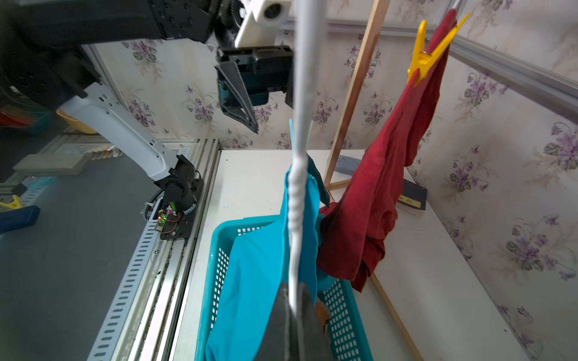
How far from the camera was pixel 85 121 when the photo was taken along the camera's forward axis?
0.365 metres

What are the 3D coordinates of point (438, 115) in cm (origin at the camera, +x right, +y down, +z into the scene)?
(48.2, -19.5, 66.4)

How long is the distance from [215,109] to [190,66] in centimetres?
14.5

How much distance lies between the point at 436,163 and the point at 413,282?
0.380m

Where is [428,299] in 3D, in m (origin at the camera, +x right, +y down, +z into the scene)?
(0.323, 0.264, 0.477)

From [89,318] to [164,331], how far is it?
15.3 centimetres

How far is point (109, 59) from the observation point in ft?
1.975

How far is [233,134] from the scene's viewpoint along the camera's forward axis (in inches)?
31.95

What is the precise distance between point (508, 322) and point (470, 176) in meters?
0.332

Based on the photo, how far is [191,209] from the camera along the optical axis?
572 mm

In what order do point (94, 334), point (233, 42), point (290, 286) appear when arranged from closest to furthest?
point (290, 286), point (233, 42), point (94, 334)

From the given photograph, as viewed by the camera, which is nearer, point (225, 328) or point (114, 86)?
point (225, 328)

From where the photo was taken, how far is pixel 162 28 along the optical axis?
27.7 cm

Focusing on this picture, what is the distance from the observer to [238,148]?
2.804 ft

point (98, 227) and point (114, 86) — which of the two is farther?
point (114, 86)

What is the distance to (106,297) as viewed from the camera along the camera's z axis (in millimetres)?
429

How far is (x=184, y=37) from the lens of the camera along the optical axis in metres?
0.282
